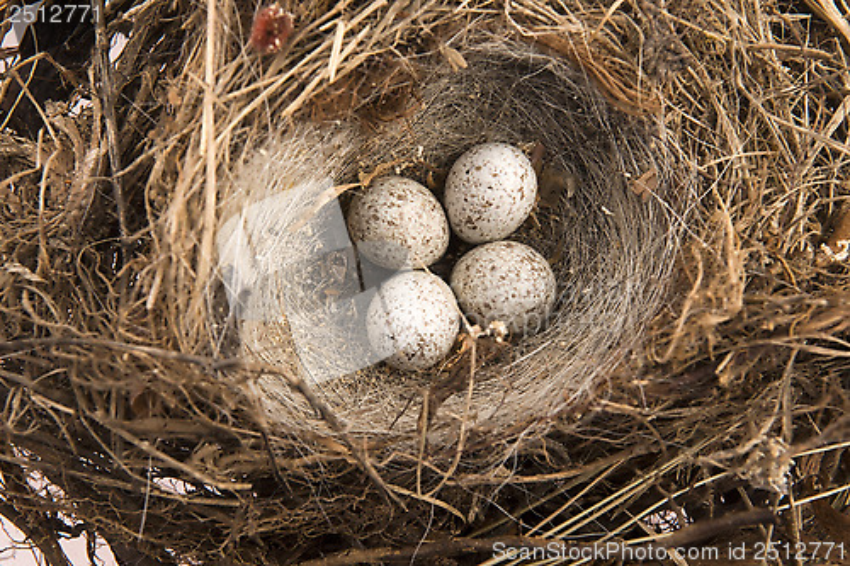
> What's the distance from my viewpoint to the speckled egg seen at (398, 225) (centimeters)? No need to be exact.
Around 17 centimeters.
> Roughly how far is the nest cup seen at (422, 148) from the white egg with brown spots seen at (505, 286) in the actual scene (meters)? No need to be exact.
Close to 0.03 meters.
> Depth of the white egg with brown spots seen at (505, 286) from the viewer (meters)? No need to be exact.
0.17 meters.
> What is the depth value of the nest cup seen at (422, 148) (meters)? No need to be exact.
The depth is 0.18 meters.
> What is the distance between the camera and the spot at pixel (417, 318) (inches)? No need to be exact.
Its depth is about 6 inches.
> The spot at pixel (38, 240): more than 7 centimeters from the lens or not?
yep
